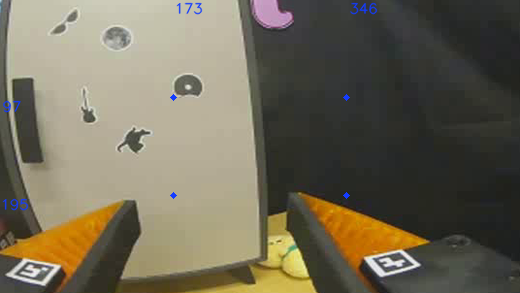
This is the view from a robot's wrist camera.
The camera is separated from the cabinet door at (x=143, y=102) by 40.4 centimetres.
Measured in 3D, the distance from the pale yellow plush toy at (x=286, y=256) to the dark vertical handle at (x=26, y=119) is 59.2 centimetres.
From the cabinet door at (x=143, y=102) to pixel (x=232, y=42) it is 16.8 centimetres.
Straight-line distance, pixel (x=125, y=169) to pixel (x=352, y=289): 38.6 centimetres.
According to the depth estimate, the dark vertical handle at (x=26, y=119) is 31.5 centimetres from the camera.
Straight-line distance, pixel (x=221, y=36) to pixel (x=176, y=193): 27.2 centimetres.
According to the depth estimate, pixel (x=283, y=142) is 115.2 centimetres from the camera.
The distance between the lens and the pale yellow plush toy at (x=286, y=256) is 67.8 centimetres.
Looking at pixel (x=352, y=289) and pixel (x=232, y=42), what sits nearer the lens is pixel (x=352, y=289).
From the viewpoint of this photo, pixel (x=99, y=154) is 39.0 centimetres away.
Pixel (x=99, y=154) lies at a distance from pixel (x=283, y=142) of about 82.0 centimetres.
